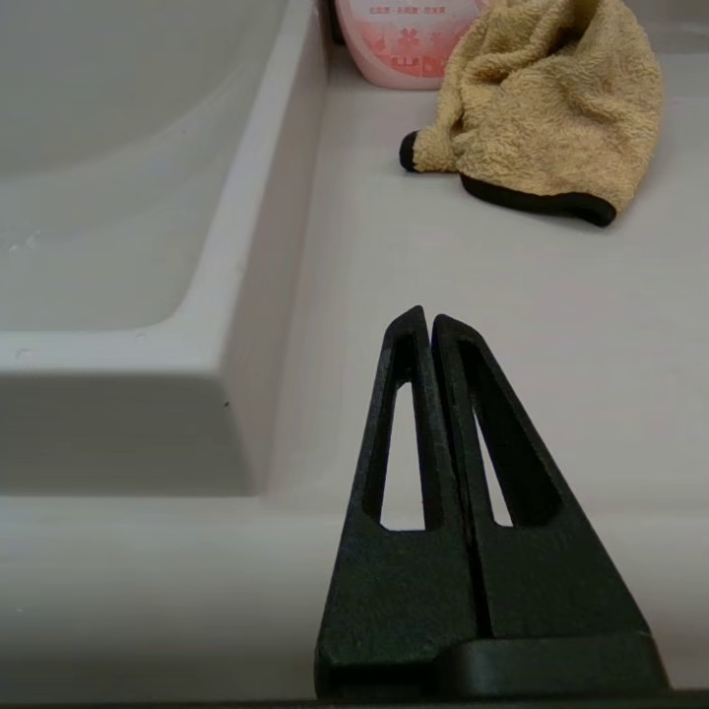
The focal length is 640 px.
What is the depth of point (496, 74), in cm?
34.2
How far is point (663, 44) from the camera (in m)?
0.46
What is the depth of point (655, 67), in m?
0.33
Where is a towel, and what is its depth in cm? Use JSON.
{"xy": [542, 134], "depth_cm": 31.8}
